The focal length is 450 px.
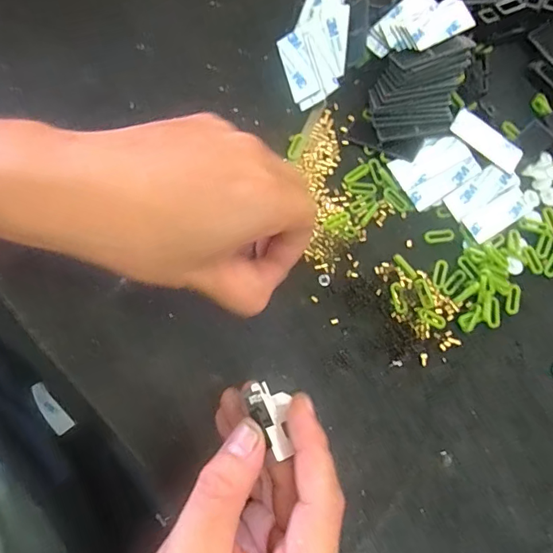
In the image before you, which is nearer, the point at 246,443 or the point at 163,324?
the point at 246,443

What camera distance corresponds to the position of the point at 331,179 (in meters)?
0.302

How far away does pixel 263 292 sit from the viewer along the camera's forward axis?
0.238 metres

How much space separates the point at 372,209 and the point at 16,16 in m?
0.291

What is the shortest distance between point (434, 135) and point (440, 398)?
0.169m

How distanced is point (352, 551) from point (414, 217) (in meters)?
0.205

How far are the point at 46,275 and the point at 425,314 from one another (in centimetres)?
23.9

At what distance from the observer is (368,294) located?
0.935 ft

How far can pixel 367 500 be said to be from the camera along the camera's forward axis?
0.260 metres

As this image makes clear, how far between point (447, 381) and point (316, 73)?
222 mm

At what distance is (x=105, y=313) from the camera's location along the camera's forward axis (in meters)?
0.281

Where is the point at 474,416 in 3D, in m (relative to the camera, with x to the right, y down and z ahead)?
(0.120, 0.085, 0.273)

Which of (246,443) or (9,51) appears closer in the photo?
(246,443)

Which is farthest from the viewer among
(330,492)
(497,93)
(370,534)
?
(497,93)

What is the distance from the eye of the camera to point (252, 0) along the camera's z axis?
0.330m

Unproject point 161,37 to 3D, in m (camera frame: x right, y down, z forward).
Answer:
(-0.083, -0.173, 0.325)

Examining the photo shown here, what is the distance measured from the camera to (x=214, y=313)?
283mm

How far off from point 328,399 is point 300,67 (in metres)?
0.226

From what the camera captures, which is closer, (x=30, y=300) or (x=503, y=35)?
(x=30, y=300)

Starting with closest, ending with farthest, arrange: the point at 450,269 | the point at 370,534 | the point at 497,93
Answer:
the point at 370,534 → the point at 450,269 → the point at 497,93

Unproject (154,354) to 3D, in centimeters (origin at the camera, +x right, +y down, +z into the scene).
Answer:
(-7.5, 4.8, 27.7)

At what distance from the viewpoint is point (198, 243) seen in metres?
0.199

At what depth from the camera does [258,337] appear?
0.279 metres
